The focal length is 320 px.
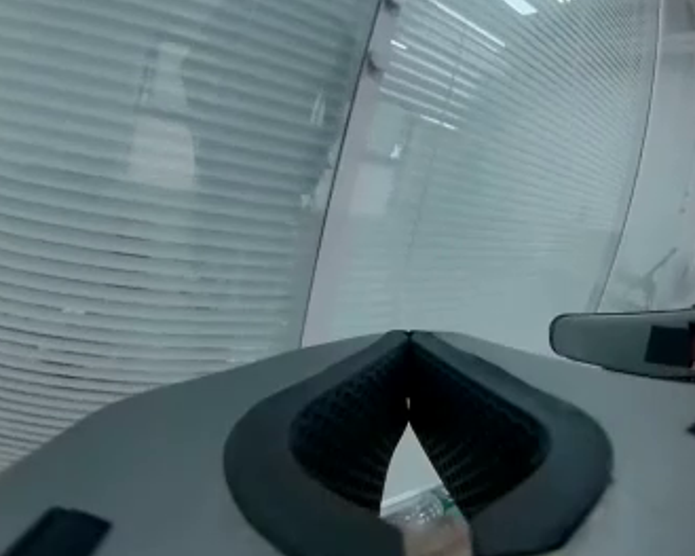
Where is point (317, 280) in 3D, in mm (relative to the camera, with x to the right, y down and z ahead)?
(-42, 4, 474)

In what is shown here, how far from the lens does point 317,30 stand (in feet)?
1.042

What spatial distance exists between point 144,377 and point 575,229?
0.990 m

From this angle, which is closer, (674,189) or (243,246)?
(243,246)

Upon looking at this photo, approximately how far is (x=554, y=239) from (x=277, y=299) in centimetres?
66.9

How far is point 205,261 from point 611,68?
3.432 ft

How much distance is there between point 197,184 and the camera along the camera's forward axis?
0.361m

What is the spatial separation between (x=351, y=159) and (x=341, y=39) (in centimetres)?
16.3

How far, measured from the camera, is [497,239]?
1.986 feet

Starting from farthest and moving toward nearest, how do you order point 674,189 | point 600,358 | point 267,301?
1. point 674,189
2. point 267,301
3. point 600,358

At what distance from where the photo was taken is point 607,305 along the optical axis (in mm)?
1068

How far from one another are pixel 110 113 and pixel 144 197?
10.2 centimetres

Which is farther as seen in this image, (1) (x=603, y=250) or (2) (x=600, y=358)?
(1) (x=603, y=250)

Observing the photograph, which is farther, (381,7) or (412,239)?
(412,239)

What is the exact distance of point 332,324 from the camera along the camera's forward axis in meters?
0.522

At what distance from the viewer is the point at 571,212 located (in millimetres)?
698

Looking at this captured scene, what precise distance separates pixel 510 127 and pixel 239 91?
471 mm

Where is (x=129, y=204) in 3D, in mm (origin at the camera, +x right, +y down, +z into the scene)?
(-256, -70, 343)

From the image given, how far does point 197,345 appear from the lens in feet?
1.519

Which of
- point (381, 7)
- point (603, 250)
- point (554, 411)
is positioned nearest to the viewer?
point (554, 411)

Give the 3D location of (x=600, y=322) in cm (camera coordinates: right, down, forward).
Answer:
(13.2, 3.2, 14.4)

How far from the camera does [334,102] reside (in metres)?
0.370

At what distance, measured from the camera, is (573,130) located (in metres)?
0.577
